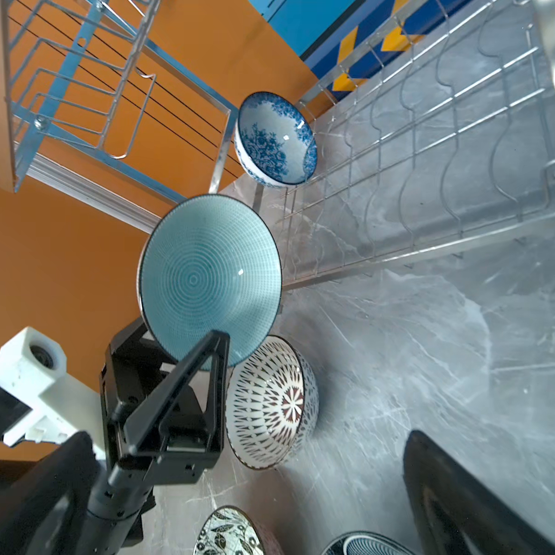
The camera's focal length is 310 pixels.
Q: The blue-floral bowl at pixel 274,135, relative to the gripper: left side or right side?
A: Right.
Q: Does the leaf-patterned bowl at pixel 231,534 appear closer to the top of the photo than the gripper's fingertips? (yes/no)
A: No.
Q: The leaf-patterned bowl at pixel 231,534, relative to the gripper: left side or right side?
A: Left.
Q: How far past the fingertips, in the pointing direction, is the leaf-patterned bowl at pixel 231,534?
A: 10.5 cm.
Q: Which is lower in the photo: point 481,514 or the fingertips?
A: Point 481,514.
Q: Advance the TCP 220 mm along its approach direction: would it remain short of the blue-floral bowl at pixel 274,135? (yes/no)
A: Yes.
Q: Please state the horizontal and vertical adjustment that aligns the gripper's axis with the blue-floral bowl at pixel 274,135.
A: Right 3.3 cm / up 5.1 cm.
